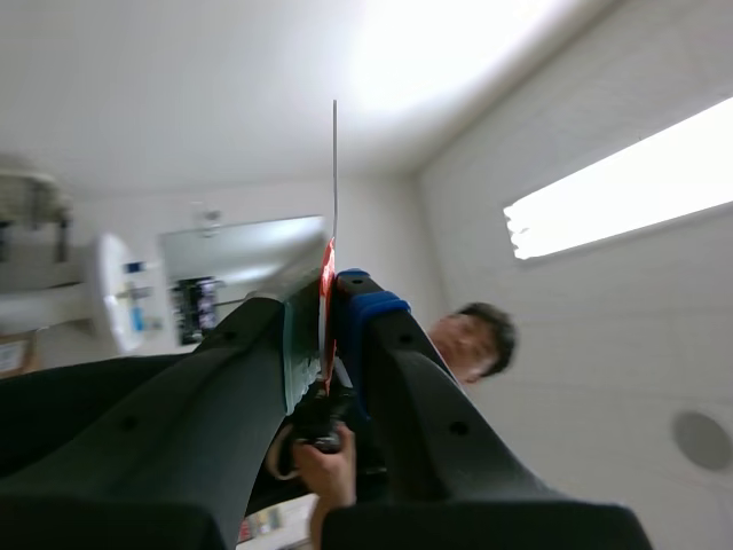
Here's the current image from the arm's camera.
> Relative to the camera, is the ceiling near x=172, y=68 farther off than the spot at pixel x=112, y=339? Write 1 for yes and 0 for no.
0
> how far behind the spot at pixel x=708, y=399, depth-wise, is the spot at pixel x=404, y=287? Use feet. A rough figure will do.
roughly 4 ft
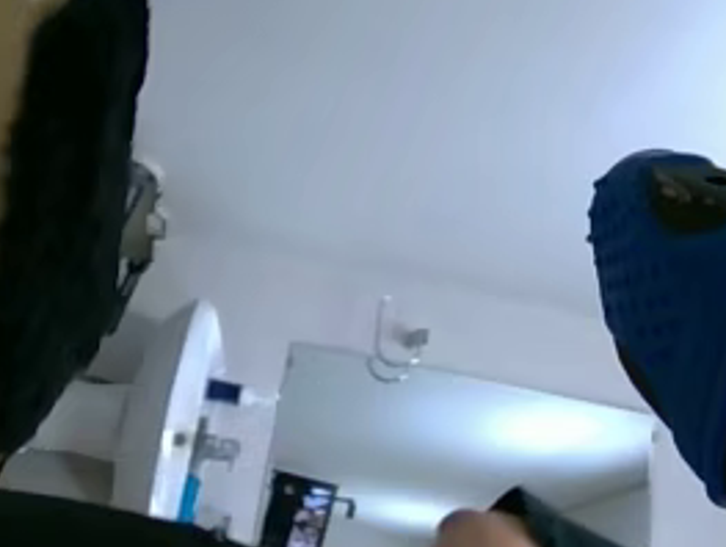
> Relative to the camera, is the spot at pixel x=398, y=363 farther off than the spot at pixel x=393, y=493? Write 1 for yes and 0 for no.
0
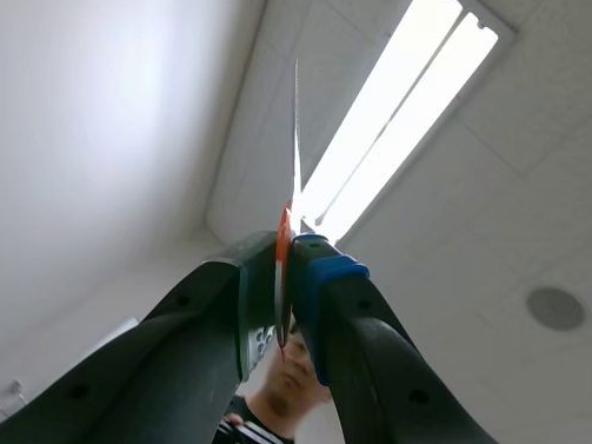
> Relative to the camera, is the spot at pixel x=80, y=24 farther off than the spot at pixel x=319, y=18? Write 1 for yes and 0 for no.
0
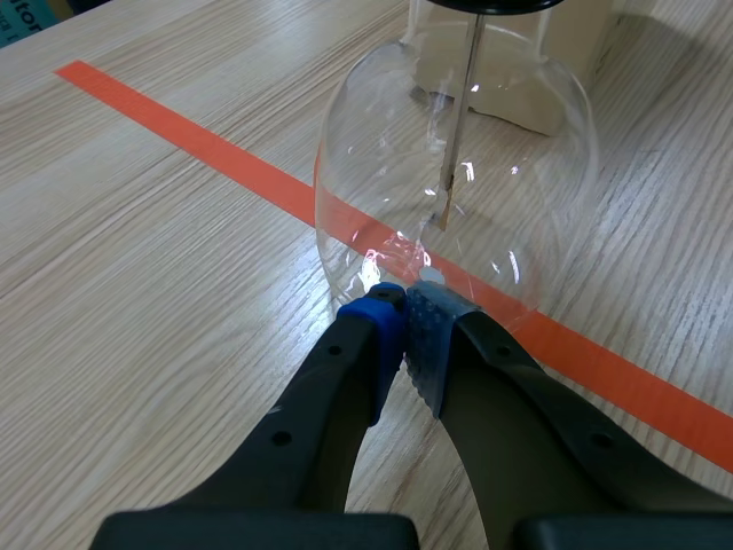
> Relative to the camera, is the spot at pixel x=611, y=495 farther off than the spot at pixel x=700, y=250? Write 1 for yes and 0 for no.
0
